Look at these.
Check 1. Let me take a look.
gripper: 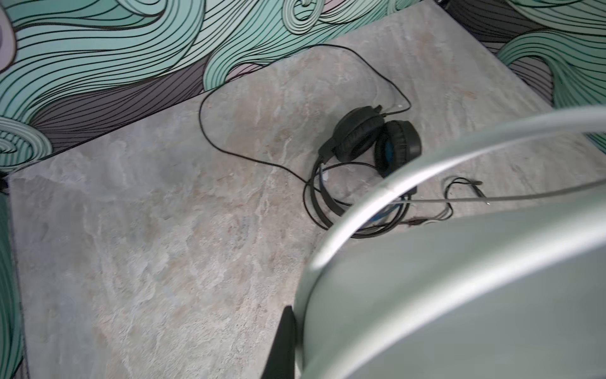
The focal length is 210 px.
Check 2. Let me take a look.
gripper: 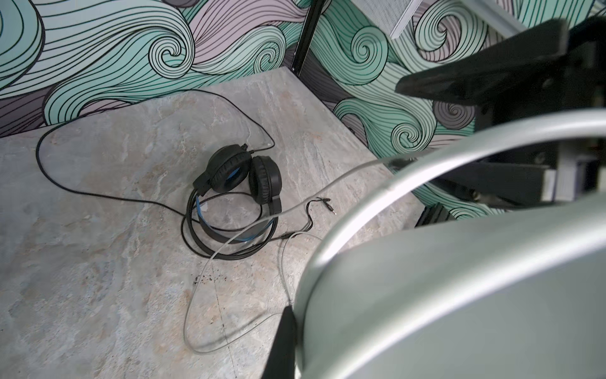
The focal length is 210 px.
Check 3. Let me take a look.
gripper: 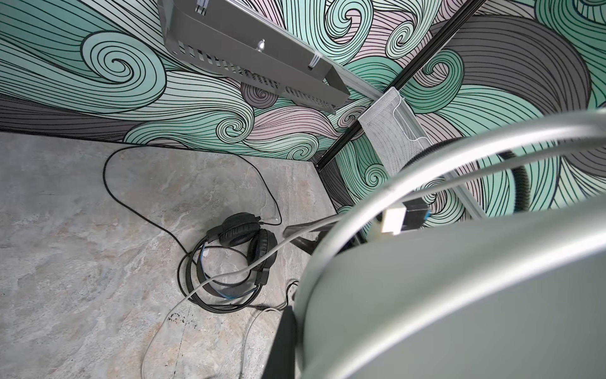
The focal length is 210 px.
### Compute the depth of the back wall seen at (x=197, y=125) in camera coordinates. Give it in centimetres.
62.8

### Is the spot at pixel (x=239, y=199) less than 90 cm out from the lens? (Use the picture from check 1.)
yes

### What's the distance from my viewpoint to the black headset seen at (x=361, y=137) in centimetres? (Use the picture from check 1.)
36.8

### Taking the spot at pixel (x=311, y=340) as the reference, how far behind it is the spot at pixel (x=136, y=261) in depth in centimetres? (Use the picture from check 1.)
30.7

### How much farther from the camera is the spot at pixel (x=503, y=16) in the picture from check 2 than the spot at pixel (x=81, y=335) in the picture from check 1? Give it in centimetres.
12.2

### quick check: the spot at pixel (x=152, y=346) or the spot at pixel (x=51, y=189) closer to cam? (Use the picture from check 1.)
spot at pixel (x=152, y=346)

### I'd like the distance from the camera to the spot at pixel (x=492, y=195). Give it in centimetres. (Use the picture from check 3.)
60.6

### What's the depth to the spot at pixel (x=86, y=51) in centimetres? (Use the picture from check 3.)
40.1

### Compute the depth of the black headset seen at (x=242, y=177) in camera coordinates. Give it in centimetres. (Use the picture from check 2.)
49.4

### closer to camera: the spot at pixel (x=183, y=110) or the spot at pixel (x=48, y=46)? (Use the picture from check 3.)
spot at pixel (x=48, y=46)

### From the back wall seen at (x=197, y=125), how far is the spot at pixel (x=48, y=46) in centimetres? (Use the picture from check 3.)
29.4

